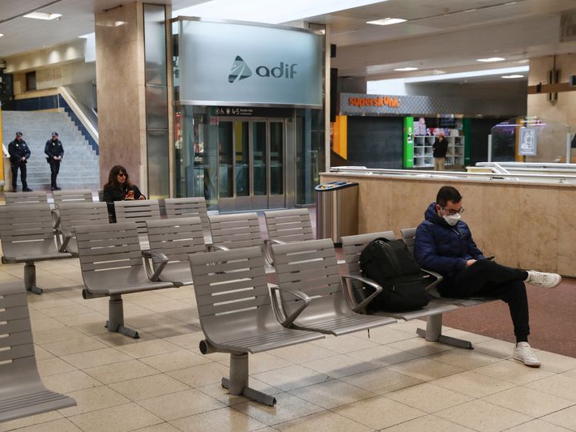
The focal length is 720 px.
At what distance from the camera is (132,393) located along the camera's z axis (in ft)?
16.0

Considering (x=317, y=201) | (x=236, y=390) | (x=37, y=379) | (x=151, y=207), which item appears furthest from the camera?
(x=317, y=201)

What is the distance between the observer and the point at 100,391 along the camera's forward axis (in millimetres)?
4894

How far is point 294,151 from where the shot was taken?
1850 centimetres

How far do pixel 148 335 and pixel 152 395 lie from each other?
159 centimetres

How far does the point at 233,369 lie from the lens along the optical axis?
189 inches

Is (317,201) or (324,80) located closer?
(317,201)

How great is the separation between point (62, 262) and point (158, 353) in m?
5.25

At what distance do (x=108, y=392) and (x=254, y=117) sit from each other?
44.3ft

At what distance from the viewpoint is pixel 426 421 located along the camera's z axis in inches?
172

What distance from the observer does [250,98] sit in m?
16.6

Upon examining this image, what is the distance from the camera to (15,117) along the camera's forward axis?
27494 mm

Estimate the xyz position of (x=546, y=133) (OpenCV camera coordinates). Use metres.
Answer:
(5.50, -1.76, 15.32)

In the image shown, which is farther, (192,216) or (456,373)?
(192,216)

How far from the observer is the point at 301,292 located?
486 cm

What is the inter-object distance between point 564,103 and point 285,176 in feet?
32.2

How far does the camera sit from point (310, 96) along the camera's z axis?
17590mm

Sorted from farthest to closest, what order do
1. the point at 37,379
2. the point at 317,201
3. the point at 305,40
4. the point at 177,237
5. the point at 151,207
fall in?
1. the point at 305,40
2. the point at 317,201
3. the point at 151,207
4. the point at 177,237
5. the point at 37,379

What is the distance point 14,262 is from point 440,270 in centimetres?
478

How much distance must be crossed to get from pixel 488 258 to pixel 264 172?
13.0 metres

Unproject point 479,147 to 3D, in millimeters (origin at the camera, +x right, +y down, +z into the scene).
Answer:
(9293, -3347, 35048)

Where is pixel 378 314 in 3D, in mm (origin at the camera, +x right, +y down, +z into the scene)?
(672, 726, 5346)

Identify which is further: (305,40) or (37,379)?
(305,40)
